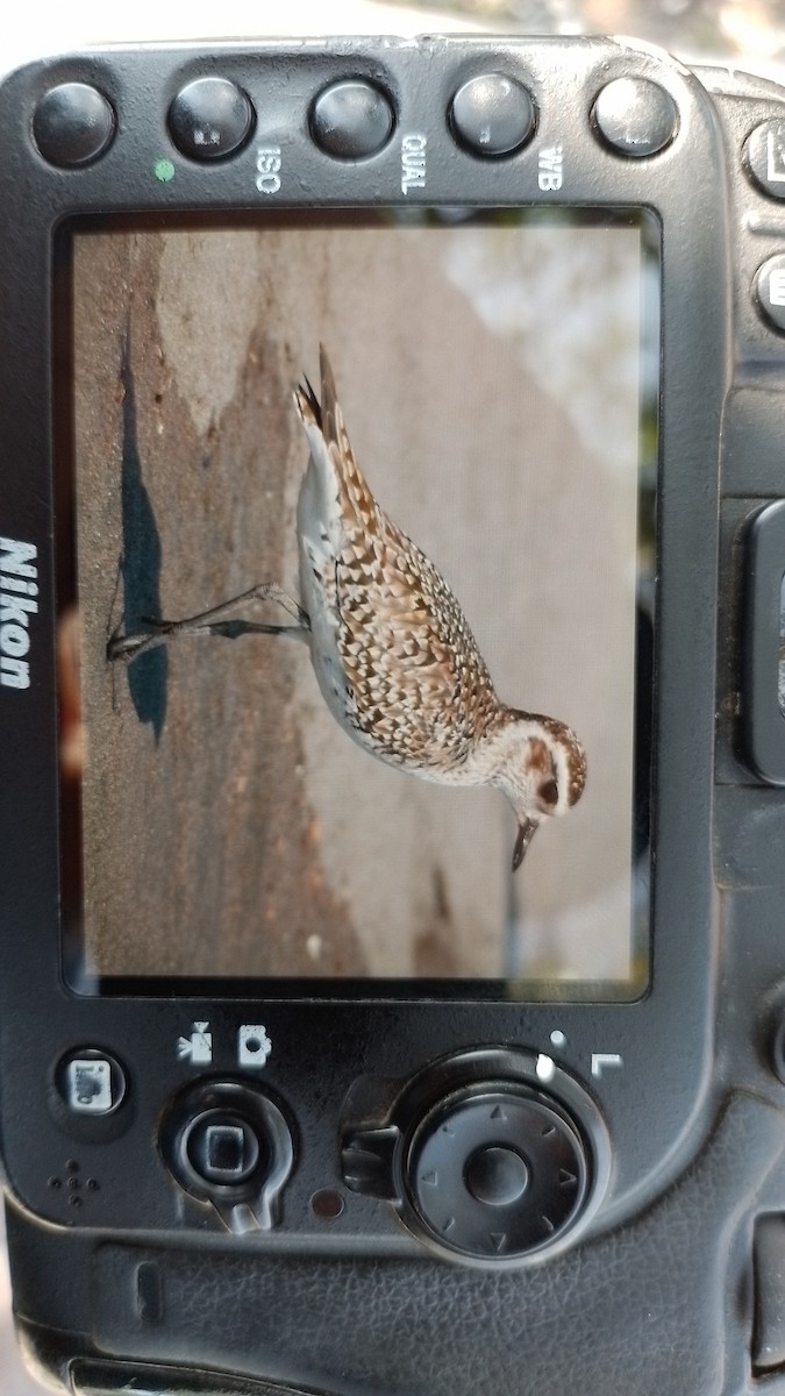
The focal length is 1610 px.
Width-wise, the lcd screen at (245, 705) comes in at 7.0cm.
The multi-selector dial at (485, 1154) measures 1.9cm across.
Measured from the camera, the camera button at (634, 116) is 13.9cm away.
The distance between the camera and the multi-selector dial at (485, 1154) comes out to 14.2cm.
